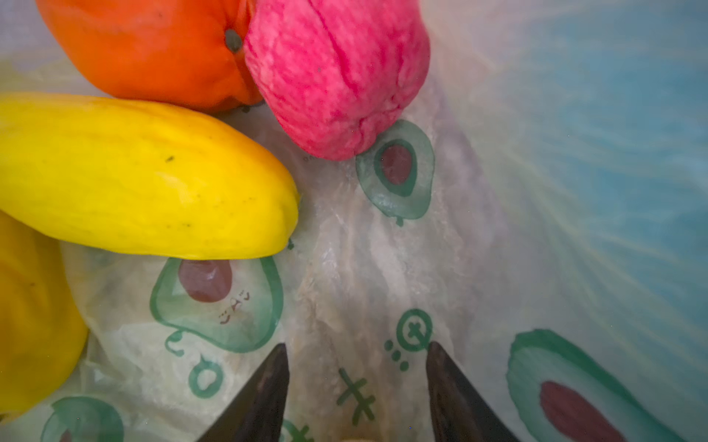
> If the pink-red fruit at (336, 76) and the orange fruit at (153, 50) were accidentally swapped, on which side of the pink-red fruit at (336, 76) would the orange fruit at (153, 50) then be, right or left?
right
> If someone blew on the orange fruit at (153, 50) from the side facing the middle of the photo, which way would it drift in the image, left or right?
left
